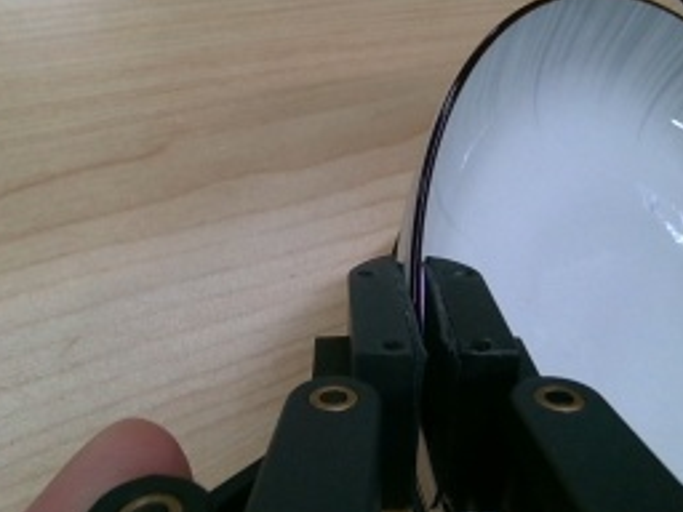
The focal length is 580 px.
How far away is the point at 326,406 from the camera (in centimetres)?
7.0

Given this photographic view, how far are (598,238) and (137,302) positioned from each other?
133mm

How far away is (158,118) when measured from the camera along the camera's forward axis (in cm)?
18.0

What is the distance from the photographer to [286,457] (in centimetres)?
6.1

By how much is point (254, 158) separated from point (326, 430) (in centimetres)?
13.2

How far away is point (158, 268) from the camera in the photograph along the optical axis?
15.8cm

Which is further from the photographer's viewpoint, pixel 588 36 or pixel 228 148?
pixel 228 148

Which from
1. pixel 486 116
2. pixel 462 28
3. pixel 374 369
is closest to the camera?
pixel 374 369

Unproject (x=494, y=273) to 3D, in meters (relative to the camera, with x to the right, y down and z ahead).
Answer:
(0.041, 0.005, 0.152)

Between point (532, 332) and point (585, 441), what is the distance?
0.099 metres

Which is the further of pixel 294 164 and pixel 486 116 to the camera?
pixel 294 164

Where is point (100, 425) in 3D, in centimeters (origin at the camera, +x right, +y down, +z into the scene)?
(-5.7, 4.0, 13.6)

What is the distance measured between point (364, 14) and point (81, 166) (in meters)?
0.132

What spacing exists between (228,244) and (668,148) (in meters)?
0.141

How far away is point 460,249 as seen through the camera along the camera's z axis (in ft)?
0.466

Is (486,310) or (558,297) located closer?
(486,310)

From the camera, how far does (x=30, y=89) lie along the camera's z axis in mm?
169

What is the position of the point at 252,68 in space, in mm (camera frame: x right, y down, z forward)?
(-31, -65, 202)

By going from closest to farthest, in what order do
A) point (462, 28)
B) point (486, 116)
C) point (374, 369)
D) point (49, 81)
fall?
point (374, 369) < point (486, 116) < point (49, 81) < point (462, 28)

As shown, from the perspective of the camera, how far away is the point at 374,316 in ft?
0.288

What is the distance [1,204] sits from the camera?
0.152 meters

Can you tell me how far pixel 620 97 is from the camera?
0.172 metres

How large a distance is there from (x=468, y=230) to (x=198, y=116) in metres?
0.094
